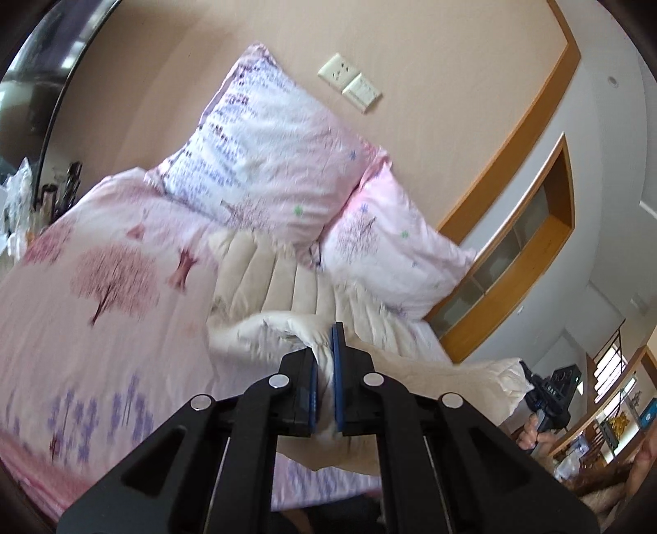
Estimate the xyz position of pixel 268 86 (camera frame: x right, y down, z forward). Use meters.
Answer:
(-0.134, -0.410, 0.456)

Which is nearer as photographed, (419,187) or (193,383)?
(193,383)

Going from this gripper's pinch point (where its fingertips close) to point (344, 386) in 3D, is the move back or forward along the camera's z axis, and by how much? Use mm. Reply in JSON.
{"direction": "back", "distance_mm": 49}

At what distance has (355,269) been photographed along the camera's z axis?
2.325 feet

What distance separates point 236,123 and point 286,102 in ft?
0.394

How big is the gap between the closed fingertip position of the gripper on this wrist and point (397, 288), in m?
0.667

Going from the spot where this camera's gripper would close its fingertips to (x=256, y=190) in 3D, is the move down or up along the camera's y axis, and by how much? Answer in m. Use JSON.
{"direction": "up", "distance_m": 0.199}

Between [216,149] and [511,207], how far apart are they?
1.229 meters

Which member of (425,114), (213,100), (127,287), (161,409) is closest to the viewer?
(161,409)

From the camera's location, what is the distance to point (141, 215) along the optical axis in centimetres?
34.9

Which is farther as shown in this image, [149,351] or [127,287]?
[127,287]

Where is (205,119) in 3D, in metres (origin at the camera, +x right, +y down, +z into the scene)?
(-0.282, -0.341, 0.463)

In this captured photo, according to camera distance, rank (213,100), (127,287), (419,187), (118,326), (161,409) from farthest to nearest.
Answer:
(419,187) > (213,100) > (127,287) > (118,326) > (161,409)

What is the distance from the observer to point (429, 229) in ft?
2.252

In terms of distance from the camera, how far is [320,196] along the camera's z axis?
0.600m

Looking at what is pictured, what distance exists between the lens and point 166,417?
166mm

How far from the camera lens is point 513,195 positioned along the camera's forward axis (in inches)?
36.25

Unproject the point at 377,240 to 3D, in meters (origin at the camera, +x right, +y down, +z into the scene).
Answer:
(0.138, -0.073, 0.689)

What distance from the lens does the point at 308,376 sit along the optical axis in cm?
8.7

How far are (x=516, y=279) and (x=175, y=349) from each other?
224.8 centimetres

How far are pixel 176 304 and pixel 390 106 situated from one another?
0.711m

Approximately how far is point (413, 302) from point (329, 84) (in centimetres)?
71.7

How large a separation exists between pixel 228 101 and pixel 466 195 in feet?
2.841

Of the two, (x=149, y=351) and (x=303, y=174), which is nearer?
(x=149, y=351)

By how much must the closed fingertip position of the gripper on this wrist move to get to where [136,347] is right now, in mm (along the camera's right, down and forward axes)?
(-196, 48, 64)

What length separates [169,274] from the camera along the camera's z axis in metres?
0.307

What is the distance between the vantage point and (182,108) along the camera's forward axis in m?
0.465
